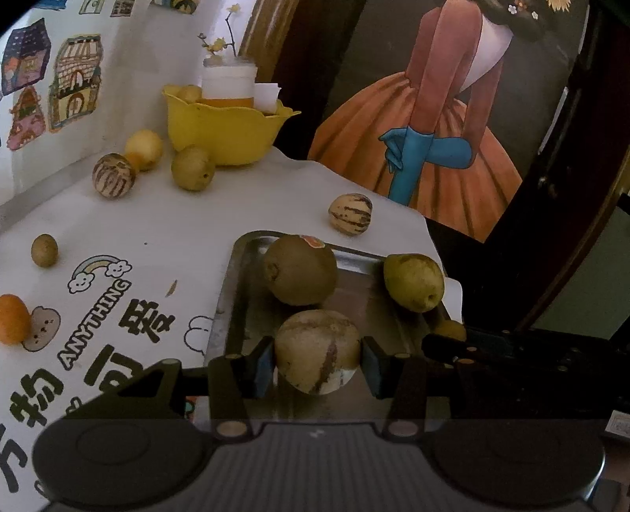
(1) Can you measure the pale striped melon-like fruit at (316, 351) to the spot at pixel (349, 349)?
Solution: About 1.6 cm.
(2) Can you measure the spot at pixel (498, 222) to the white printed cloth at (176, 232)?
Solution: About 85.5 cm.
(3) Can you measure the metal tray at (235, 276) to the spot at pixel (344, 170)?
Solution: About 60.8 cm.
(4) Can you measure the spot at pixel (349, 293) to the spot at pixel (473, 221)?
Solution: About 68.7 cm.
